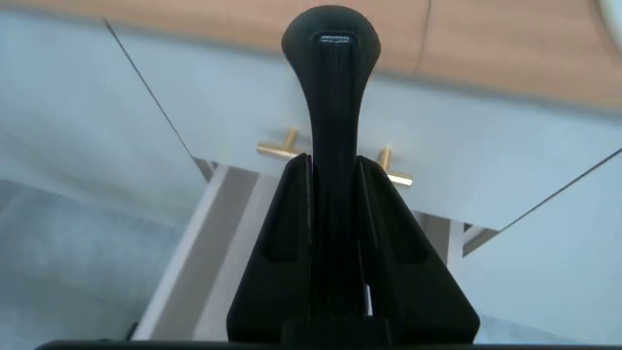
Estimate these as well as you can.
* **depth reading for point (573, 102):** 0.20 metres
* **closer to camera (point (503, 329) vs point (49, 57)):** point (49, 57)
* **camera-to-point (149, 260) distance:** 0.89 metres
